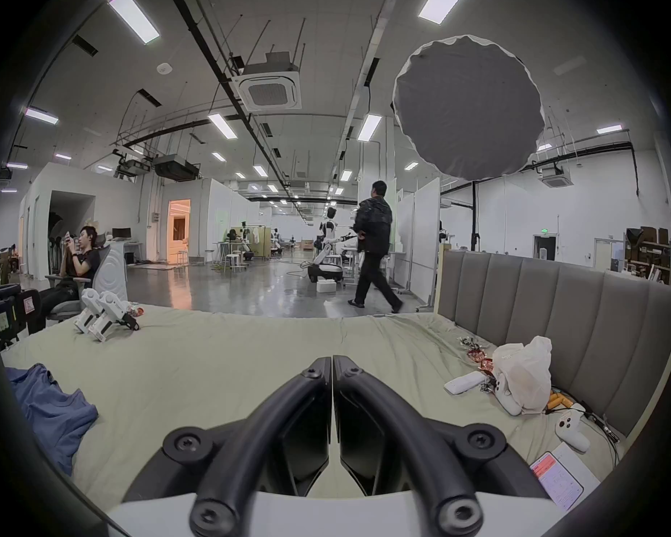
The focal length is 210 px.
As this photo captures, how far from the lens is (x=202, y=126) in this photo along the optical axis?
443.9 cm

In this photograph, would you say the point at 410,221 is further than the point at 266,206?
No

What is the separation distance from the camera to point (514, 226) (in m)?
5.393

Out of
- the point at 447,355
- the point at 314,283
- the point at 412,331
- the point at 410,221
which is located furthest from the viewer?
the point at 314,283

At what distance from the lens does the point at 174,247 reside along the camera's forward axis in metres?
5.750

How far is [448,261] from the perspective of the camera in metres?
0.940

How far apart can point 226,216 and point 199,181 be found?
1.677 meters

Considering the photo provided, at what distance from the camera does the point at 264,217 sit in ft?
22.852

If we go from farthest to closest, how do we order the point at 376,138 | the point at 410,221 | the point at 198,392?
the point at 376,138
the point at 410,221
the point at 198,392

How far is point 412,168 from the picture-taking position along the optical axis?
259.20 inches

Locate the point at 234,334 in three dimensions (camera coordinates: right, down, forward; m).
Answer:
(-0.390, 0.256, 0.708)

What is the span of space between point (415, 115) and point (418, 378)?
1182mm

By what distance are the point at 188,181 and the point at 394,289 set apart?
7.344 metres

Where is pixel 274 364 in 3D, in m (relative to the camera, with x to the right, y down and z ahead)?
(-0.182, 0.285, 0.551)

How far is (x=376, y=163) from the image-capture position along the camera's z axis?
5.684m

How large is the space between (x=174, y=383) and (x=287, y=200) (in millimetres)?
7233

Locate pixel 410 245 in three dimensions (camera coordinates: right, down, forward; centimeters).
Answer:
(130.3, -39.6, 343.7)

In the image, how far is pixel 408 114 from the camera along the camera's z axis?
2.793ft

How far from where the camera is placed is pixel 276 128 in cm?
571.8

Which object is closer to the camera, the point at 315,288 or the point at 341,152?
the point at 315,288

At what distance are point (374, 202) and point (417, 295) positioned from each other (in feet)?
5.207

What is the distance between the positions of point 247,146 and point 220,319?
276.90 inches

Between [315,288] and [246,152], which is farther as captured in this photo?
[246,152]
